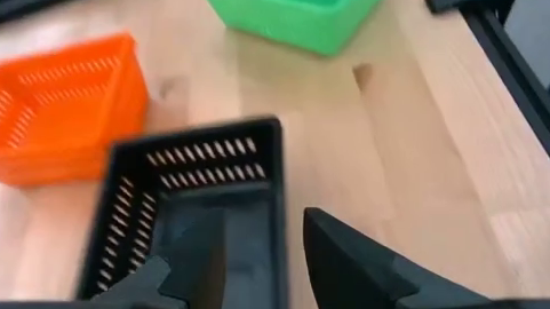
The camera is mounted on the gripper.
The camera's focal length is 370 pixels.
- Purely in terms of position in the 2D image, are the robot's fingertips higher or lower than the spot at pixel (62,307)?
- The robot's fingertips are higher in the 2D image.
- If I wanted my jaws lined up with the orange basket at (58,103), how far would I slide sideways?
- For the orange basket at (58,103): 18.6 cm left.
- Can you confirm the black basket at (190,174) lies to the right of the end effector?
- No
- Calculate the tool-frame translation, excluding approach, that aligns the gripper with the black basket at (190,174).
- The gripper should go 3.9 cm left and 4.1 cm down.
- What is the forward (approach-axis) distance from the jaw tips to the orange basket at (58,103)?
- 27.5 cm or so.
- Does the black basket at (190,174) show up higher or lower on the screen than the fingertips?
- In the image, the black basket at (190,174) appears higher than the fingertips.
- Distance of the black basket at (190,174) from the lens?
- I'd say 25.8 cm.
